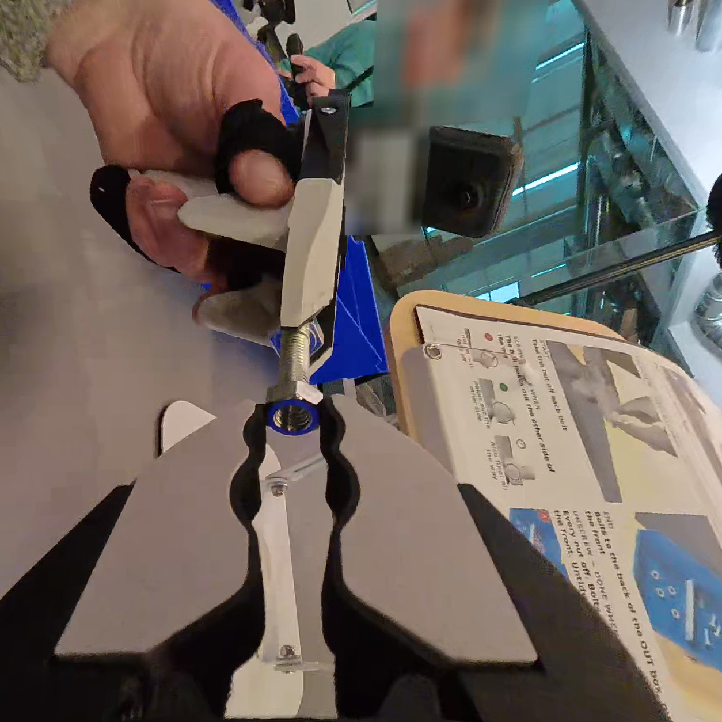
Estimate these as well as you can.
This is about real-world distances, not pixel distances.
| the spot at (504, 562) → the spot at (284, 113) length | 677 mm. |
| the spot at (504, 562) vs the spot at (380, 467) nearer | The spot at (504, 562). |
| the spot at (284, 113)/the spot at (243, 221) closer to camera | The spot at (243, 221). |
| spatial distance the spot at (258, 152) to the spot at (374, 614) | 163 mm. |
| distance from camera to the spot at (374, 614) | 65 mm. |
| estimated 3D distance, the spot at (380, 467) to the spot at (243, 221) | 107 mm. |
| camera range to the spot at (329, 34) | 4490 mm. |
